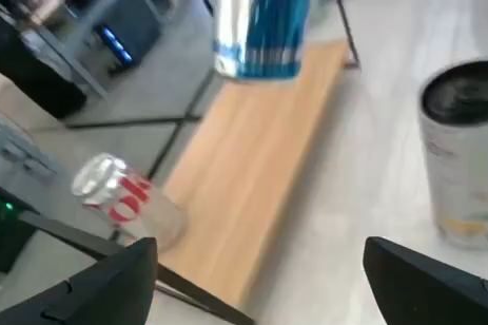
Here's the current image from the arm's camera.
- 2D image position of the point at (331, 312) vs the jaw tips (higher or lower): lower
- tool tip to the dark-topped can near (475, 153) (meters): 0.178
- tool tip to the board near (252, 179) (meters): 0.305
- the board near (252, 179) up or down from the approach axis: down
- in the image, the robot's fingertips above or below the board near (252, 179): below
